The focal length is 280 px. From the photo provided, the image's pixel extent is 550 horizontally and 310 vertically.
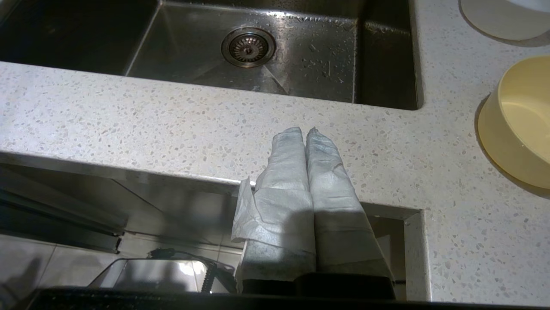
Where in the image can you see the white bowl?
(500, 17)

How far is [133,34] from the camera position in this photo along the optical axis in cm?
59.5

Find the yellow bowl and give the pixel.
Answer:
(517,120)
